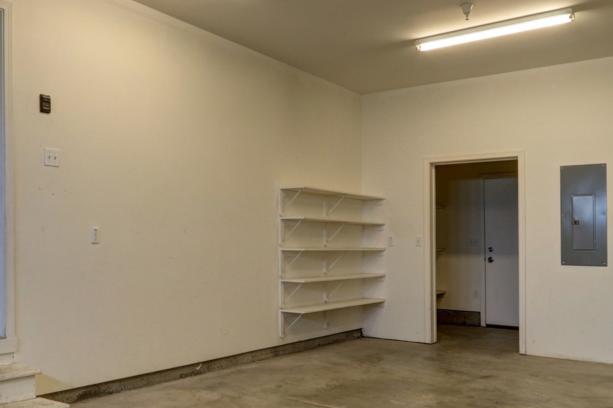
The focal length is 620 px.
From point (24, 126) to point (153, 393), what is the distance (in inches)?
82.5

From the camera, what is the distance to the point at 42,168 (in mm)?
3872

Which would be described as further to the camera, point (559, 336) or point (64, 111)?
point (559, 336)

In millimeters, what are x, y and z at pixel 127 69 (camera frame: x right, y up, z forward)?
(-1367, 1013, 4598)

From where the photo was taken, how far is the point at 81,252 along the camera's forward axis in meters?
4.11

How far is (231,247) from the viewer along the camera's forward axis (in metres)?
5.54

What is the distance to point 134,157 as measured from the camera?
460cm

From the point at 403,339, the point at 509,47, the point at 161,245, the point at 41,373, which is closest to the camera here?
the point at 41,373

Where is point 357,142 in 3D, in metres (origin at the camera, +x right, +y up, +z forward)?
(0.54, 0.71, 7.72)

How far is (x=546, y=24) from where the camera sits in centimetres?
538

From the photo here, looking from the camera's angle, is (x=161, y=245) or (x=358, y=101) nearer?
(x=161, y=245)

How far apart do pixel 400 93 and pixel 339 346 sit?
302cm

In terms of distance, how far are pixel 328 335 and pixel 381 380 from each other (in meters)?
1.81

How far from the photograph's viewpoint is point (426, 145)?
7.41 metres

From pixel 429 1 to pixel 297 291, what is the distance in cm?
295

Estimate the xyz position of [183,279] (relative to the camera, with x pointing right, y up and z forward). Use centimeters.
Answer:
(-103, -62, 498)

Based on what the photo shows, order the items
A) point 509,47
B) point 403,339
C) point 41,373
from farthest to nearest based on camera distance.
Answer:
point 403,339 → point 509,47 → point 41,373

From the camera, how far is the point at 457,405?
4.39m

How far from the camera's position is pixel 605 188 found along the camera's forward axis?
6.46 m

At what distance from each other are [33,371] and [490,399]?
3.16 metres

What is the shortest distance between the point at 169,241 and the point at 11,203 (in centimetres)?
147

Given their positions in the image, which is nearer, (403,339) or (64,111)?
(64,111)

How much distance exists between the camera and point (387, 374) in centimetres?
537
